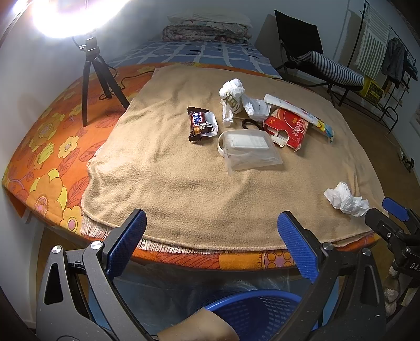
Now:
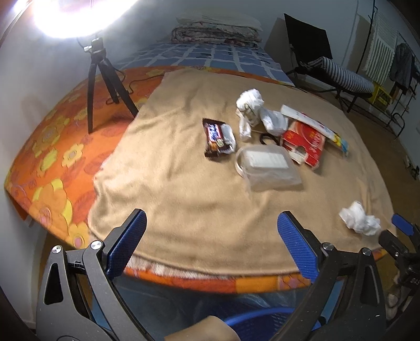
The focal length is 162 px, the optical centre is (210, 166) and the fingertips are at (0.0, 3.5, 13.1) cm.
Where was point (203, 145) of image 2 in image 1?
[188, 131]
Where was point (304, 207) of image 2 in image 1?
[286, 186]
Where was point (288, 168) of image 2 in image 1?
[268, 149]
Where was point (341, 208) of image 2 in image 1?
[326, 188]
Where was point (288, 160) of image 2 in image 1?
[268, 142]
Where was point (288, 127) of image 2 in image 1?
[270, 113]
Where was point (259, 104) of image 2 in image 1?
[240, 92]
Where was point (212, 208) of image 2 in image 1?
[195, 186]
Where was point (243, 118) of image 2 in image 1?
[226, 105]
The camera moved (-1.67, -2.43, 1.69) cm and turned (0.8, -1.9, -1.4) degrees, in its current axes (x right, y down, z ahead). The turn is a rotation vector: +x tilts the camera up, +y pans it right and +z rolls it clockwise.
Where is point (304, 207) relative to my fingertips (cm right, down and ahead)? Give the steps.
In image 1: (286, 186)
Lens distortion: too large to triangulate
Depth by eye ≈ 20.9 cm
Right of the camera ≈ 14.1 cm
Down from the camera ≈ 6.2 cm
From the fingertips = (right, down, depth) - fingertips = (14.1, 6.2, 20.9) - (0.0, 3.5, 13.1) = (14.1, 2.7, 7.8) cm
Would closing now pinch that exact spot? no
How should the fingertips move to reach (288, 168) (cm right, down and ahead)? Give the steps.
In image 1: (268, 149)
Lens distortion: too large to triangulate
Depth by eye ≈ 22.9 cm
Right of the camera ≈ 12.0 cm
Down from the camera ≈ 0.4 cm
From the fingertips = (right, down, depth) - fingertips = (12.0, 0.4, 22.9) - (0.0, 3.5, 13.1) = (12.0, -3.1, 9.8) cm
Would closing now pinch that exact spot? no
